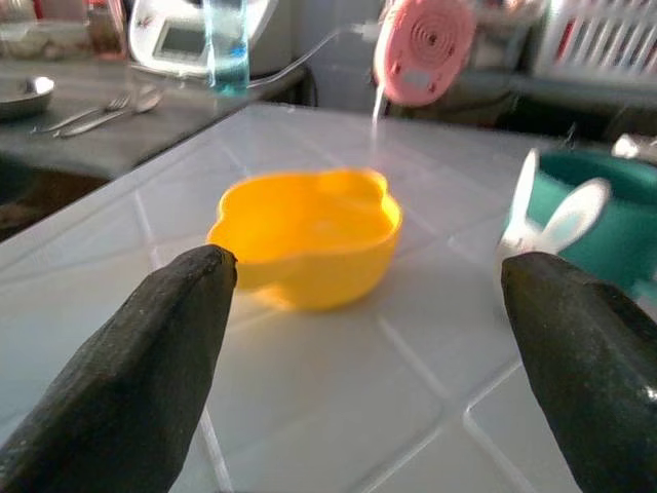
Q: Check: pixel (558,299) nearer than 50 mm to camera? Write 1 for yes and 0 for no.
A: 0
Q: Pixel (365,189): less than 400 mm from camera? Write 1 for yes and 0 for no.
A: 1
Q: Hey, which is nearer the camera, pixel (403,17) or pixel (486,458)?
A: pixel (486,458)
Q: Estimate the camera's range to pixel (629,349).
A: 61 mm
